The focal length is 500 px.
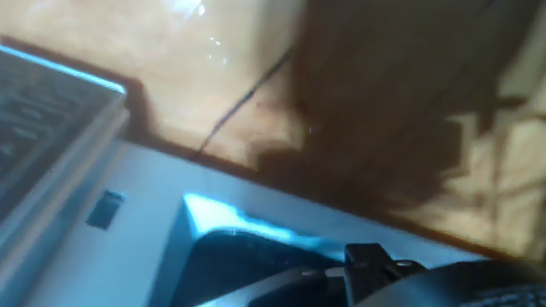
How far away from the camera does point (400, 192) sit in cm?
31.9

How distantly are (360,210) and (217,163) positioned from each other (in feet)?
0.318

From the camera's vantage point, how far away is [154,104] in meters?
0.292

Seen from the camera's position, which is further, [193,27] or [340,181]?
[340,181]

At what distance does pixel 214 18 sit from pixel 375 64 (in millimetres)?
94

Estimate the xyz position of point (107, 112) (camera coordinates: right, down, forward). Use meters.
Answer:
(-0.076, -0.019, 0.231)

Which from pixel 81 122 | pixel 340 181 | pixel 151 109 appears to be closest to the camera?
pixel 81 122

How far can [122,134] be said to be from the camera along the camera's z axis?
26.3cm

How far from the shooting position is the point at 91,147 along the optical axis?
0.697ft

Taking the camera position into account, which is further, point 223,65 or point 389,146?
point 389,146

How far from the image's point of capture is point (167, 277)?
0.738 feet

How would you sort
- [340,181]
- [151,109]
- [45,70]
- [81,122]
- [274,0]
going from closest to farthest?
[81,122], [45,70], [274,0], [151,109], [340,181]

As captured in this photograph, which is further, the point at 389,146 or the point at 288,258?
the point at 389,146

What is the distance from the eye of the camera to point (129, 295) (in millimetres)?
183

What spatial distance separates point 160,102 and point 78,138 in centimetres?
9.4

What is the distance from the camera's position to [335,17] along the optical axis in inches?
10.62

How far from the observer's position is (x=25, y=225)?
159mm

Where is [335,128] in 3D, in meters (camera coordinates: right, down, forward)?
(0.038, -0.015, 0.299)

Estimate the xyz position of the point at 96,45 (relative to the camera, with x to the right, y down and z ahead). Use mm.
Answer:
(-97, -59, 276)

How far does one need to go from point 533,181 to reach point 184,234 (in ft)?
0.721

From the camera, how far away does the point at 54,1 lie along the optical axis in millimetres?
266

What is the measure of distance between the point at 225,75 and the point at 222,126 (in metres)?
0.032

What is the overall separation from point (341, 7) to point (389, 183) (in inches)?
4.55
